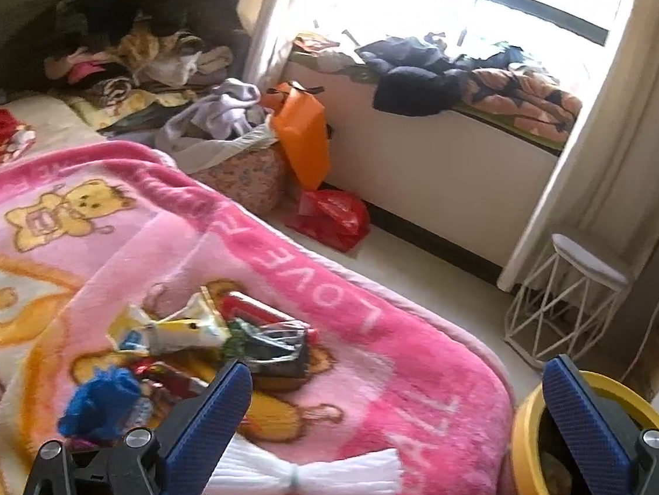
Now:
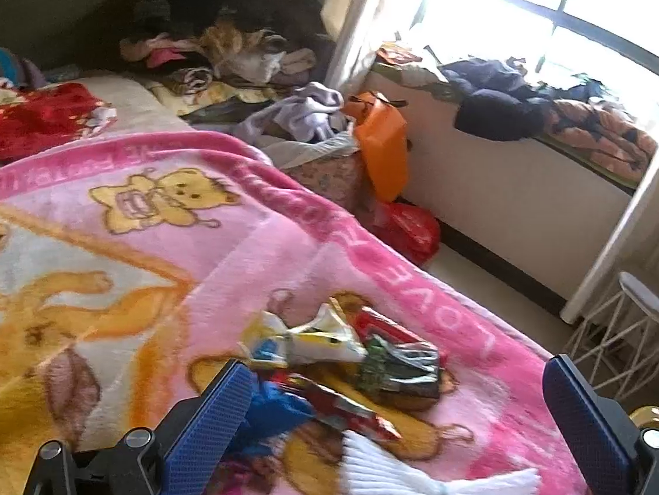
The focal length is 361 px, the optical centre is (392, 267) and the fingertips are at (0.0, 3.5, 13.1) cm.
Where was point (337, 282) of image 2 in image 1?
[210, 270]
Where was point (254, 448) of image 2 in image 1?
[102, 428]
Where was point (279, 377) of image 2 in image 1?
[145, 366]
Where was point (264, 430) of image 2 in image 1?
[107, 411]
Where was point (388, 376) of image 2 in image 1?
[248, 357]
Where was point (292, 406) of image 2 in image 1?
[122, 386]
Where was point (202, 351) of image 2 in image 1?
[83, 348]
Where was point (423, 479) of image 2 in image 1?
[270, 461]
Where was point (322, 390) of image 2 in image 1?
[177, 375]
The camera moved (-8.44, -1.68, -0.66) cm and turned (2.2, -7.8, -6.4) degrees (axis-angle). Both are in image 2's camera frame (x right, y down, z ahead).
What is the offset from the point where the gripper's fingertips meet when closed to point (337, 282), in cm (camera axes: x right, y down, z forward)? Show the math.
In image 1: (210, 270)
Lens distortion: too large to triangulate
Depth ≈ 37.2 cm
Right of the camera = (x − centre x) × depth / focal length = (337 − 392) × 37.2 / 361 = -5.7 cm
Down from the camera = (y − centre y) × depth / focal length = (282 − 267) × 37.2 / 361 = 1.5 cm
From the fingertips = (right, down, depth) − fingertips = (-5.7, 1.5, 37.2) − (0.0, 3.5, 13.1) = (-5.7, -2.0, 24.1) cm
Between the fingers? no
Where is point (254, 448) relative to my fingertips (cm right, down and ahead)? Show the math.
In image 1: (102, 428)
Lens distortion: too large to triangulate
Depth ≈ 17.2 cm
Right of the camera ≈ -7.7 cm
Down from the camera ≈ 10.1 cm
From the fingertips = (right, down, depth) − fingertips = (-7.7, 10.1, 17.2) − (0.0, 3.5, 13.1) = (-7.7, 6.6, 4.1) cm
Between the fingers? no
